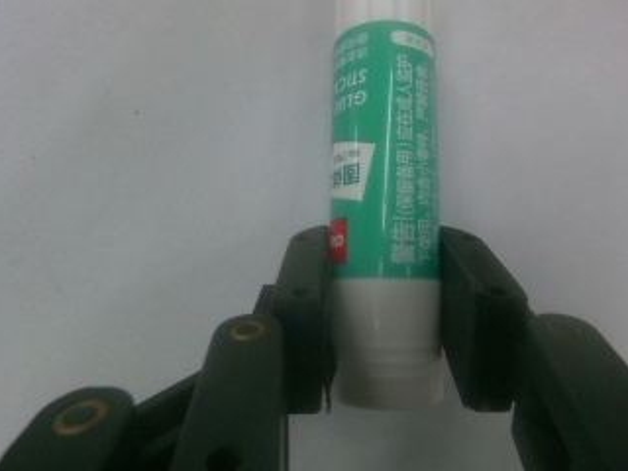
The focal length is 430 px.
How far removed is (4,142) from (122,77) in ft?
0.125

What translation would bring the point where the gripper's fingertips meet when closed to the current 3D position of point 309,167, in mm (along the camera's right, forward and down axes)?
(-18, 6, -26)

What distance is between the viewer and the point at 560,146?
0.375 feet

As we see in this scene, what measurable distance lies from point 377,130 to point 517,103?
0.173 ft

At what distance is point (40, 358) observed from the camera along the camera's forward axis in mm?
120

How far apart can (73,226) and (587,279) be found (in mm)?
142

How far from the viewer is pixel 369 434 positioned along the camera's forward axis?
0.116m

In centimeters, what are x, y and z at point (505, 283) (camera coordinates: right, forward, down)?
(3.5, 7.6, 0.9)

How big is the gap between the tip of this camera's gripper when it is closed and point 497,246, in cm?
3.3

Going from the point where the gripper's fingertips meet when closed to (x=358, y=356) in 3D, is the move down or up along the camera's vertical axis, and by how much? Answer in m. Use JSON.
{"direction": "down", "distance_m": 0.017}

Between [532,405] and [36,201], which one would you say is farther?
[36,201]

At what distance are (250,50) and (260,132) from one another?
2.5 cm

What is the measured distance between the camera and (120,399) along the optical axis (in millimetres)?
62

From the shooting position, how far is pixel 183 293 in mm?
119

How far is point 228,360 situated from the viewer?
0.213ft

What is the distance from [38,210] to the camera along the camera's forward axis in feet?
0.407

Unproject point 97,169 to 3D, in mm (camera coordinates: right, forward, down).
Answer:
(-61, 124, -19)

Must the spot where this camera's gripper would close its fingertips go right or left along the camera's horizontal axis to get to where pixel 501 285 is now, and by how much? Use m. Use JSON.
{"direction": "right", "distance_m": 0.017}

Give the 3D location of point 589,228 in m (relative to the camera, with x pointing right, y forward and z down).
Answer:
(0.076, 0.111, -0.002)

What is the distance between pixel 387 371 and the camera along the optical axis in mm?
86

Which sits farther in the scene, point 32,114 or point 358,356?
point 32,114

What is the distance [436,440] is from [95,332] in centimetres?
9.7

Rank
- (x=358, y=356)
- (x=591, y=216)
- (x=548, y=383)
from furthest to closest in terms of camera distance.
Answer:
(x=591, y=216) > (x=358, y=356) > (x=548, y=383)

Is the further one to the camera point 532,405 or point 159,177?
point 159,177

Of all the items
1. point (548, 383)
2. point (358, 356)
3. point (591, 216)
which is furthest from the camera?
point (591, 216)

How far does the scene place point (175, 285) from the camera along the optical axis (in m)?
0.119

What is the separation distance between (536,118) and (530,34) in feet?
0.083
